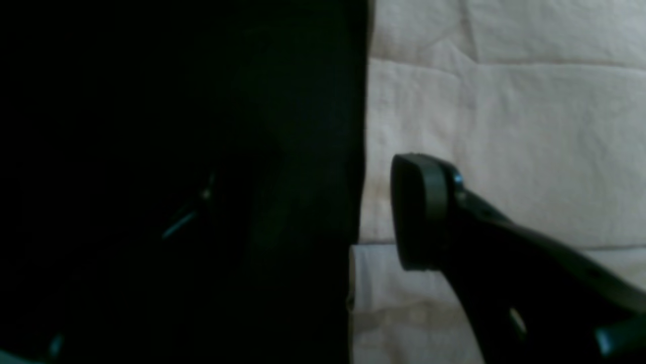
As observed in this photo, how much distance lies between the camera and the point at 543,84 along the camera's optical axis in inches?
6.68

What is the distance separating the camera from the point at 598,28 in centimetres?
16.5

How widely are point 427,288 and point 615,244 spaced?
12.6cm

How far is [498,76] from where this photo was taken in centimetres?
17.0

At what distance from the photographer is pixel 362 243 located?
177 millimetres

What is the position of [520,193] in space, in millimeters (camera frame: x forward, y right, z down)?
(175, 123, 6)

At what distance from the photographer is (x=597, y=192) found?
0.567 feet

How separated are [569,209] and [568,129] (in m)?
0.051

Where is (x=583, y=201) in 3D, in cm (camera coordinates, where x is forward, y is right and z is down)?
(17.3, 16.3, 1.1)

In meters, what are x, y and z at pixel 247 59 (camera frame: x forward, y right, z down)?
(0.173, -0.051, -0.079)

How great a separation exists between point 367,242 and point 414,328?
2.55 inches

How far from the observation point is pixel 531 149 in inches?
6.80

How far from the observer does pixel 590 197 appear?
173mm

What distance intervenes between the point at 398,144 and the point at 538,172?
0.091 metres

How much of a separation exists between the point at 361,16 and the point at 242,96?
0.294ft

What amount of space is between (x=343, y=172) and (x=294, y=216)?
4.3cm

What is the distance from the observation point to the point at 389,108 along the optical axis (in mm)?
173

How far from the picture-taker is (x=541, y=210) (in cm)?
17.5
